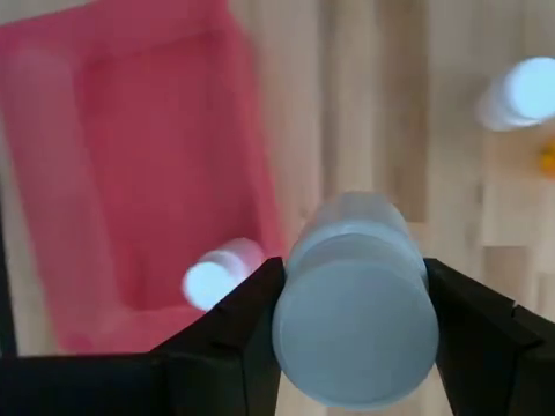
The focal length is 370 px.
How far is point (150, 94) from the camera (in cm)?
32.7
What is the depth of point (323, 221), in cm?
10.5
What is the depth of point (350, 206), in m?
0.119
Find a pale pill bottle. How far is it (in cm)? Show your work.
Position in the image: (354, 318)
Opposite edges: (279, 301), (429, 301)
Size in the image = 429 - 279 = 150 px
Actual size ≈ 3.0 cm
Depth = focal length · actual size / size in the image = 370 · 3.0 / 150 = 7.4 cm
